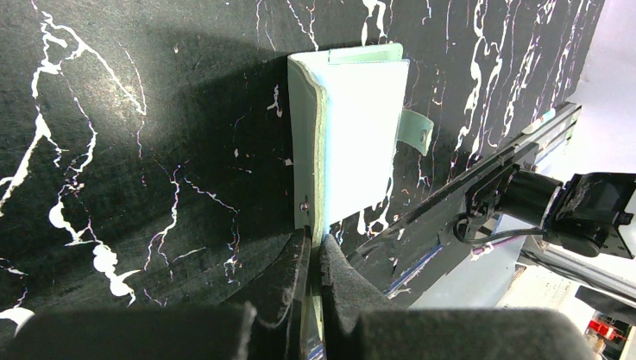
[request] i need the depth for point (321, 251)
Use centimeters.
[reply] It's 12.1 centimeters away.
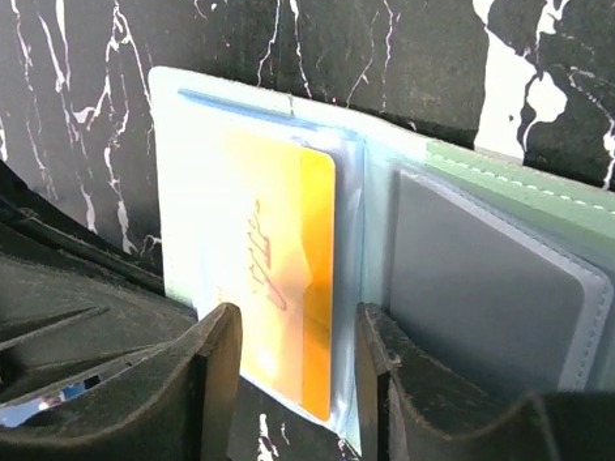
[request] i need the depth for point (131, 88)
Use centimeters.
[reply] It's 21.2 centimeters away.
